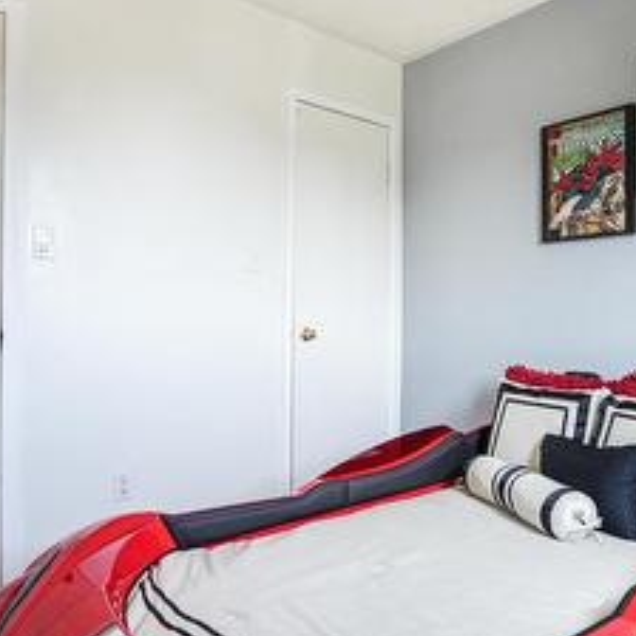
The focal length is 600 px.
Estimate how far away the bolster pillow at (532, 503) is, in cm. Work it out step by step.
Endpoints: (467, 465), (598, 530)
Physical size ≈ 41.1 cm
Size in pixels = √((598 − 467)² + (530 − 465)²) = 146 px
Distance from the camera = focal length × physical size ÷ size in pixels = 600 × 41.1 ÷ 146 = 168.9 cm
